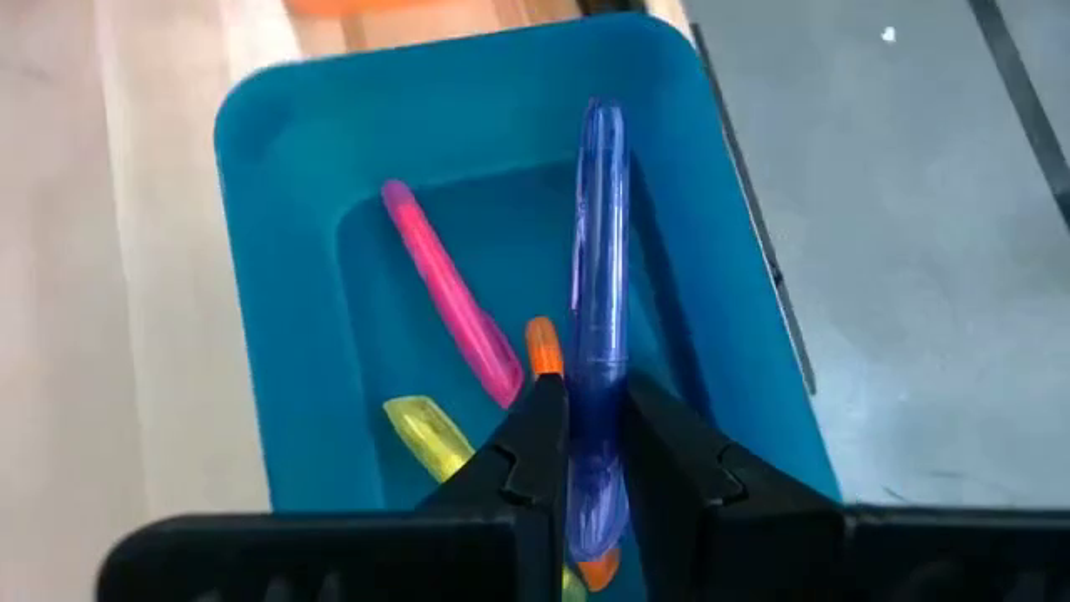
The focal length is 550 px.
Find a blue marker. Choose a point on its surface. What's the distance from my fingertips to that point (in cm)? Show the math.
Where the fingertips would meet: pixel (596, 394), depth ≈ 10.9 cm
Blue marker: pixel (597, 251), depth ≈ 10.2 cm
Forward = object depth − fingertip depth = 10.2 − 10.9 = -0.7 cm
Right of the fingertips ≈ 0.0 cm
Down from the fingertips ≈ -2.8 cm
Distance = √(forward² + right² + down²) = √((-0.7)² + 0.0² + (-2.8)²) = 2.9 cm
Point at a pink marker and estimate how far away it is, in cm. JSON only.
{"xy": [447, 310], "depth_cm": 18.3}
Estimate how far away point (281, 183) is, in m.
0.157
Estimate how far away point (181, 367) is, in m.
0.181
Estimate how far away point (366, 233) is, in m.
0.195
